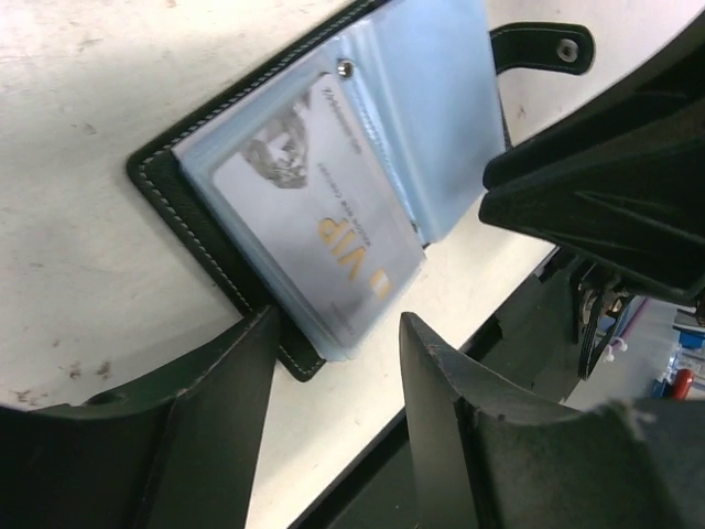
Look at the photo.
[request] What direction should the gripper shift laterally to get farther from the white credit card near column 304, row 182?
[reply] right
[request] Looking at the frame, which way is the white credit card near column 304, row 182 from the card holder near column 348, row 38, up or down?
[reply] down
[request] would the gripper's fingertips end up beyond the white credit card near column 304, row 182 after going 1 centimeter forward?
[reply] no
